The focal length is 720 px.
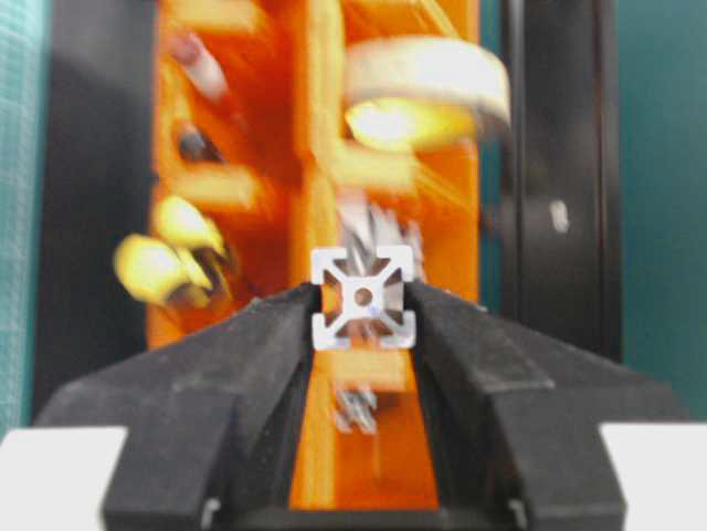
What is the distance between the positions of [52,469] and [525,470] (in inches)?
2.00

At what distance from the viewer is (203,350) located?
104 millimetres

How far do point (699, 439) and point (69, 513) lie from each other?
6.8cm

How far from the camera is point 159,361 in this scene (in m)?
0.098

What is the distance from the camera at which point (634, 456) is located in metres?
0.077

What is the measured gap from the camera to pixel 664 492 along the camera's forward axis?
0.076 meters

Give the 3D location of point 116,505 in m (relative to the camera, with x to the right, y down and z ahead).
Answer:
(-0.024, 0.024, 0.075)

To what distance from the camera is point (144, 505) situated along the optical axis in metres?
0.074

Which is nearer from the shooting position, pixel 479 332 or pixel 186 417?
pixel 186 417

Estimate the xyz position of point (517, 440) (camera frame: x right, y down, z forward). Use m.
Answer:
(0.019, 0.018, 0.080)

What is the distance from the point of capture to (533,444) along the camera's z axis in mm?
79

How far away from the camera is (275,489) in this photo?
0.126 metres

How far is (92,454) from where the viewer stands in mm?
77

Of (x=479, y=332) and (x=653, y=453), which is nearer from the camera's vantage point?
(x=653, y=453)

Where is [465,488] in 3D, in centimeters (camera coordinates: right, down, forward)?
(1.8, 3.3, 11.3)

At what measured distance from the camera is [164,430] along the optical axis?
79 mm

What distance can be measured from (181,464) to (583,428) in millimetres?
44

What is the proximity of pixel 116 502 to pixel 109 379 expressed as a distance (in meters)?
0.019

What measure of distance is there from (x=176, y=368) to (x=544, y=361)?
0.163 feet

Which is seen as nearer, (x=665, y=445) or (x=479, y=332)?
(x=665, y=445)
